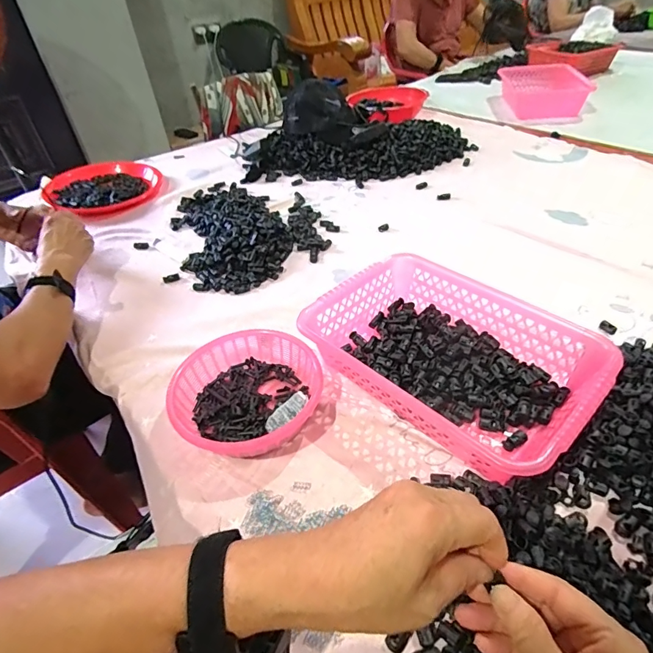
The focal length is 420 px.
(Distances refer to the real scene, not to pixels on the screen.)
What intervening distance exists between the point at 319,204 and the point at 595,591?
0.770m

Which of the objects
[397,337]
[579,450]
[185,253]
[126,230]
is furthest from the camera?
[126,230]

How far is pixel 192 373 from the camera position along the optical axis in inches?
20.01

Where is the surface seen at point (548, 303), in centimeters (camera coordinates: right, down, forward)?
(32.5, -3.4, 61.5)

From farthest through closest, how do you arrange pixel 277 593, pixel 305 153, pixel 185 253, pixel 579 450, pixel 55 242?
pixel 305 153, pixel 185 253, pixel 55 242, pixel 579 450, pixel 277 593

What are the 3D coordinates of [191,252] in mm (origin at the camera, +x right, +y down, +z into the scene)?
(-248, -137, 775)

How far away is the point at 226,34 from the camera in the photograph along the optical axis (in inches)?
94.03

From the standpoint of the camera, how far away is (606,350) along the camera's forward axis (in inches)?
17.36

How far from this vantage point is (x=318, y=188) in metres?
0.956

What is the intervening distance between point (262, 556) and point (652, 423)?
402 mm

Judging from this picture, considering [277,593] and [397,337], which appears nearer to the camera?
[277,593]

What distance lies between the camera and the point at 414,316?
57.3 centimetres

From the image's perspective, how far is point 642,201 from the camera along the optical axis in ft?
2.656

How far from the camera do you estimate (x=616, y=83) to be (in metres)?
1.423

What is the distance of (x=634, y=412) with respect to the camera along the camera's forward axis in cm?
43.2

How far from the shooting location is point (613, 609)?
31.1 cm

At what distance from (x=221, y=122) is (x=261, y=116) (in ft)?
0.512

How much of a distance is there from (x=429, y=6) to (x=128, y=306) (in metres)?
1.830

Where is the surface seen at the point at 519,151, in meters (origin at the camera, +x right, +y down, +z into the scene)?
(0.468, -0.426, 1.021)

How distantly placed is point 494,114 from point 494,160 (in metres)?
0.390

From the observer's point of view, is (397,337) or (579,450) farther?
(397,337)

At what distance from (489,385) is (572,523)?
6.13 inches
